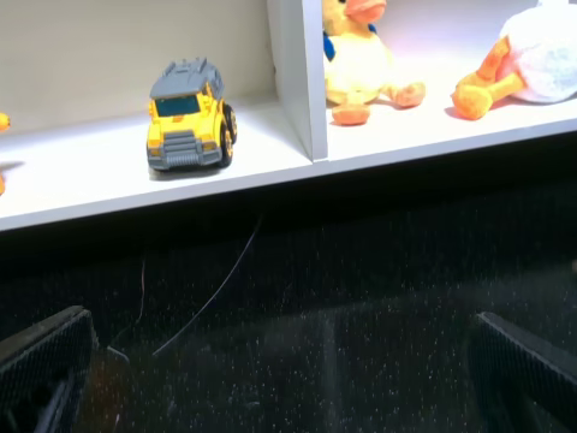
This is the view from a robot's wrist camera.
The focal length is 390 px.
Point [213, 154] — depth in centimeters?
Roughly 28.8 cm from the viewpoint.
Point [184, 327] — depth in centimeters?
Roughly 29.5 cm from the viewpoint.
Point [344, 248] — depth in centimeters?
Roughly 36.4 cm from the viewpoint.
